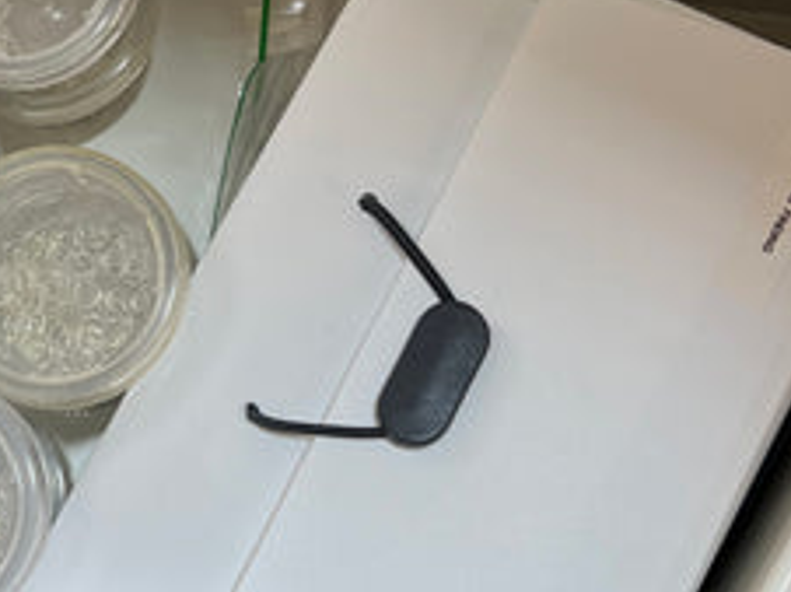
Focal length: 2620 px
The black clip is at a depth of 32 inches.
